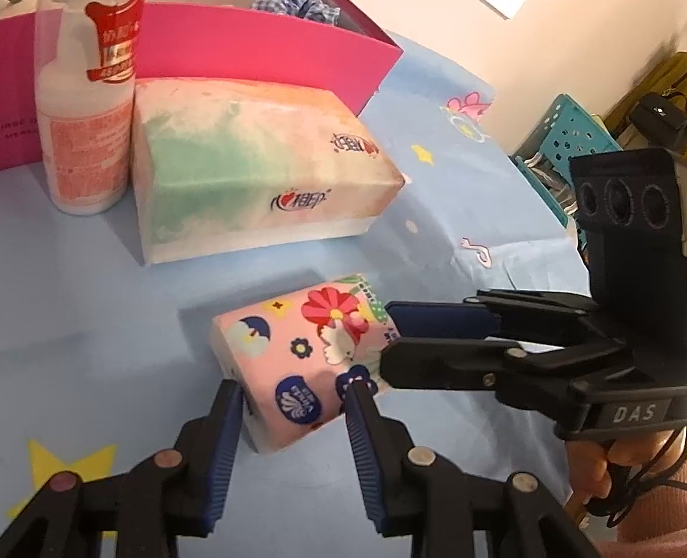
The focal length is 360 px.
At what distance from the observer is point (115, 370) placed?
11.3 cm

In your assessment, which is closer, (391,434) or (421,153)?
(391,434)

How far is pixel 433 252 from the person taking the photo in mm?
243

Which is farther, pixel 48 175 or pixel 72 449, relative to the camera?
pixel 48 175

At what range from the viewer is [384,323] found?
0.143 metres

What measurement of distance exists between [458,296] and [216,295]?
156 millimetres

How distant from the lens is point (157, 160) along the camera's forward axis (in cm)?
11.0

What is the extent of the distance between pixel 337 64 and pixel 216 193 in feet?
0.420

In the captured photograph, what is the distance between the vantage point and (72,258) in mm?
125

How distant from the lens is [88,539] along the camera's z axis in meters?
0.047

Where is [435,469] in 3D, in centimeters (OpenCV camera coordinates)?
(2.2, 4.3, 7.2)

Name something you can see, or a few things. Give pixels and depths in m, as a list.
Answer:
- open pink box (190, 24): 0.124 m
- red label (116, 42): 0.084 m
- small pink flowered tissue pack (300, 363): 0.121 m
- teal basket (573, 134): 0.657 m
- large pastel tissue box (248, 168): 0.130 m

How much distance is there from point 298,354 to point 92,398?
0.081 m

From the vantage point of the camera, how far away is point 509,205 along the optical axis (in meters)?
0.365

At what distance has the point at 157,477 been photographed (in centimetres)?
6.1

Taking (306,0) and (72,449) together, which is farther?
(306,0)

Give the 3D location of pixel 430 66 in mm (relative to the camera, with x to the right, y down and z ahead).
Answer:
(134, -304, 438)

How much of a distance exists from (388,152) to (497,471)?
0.255 m
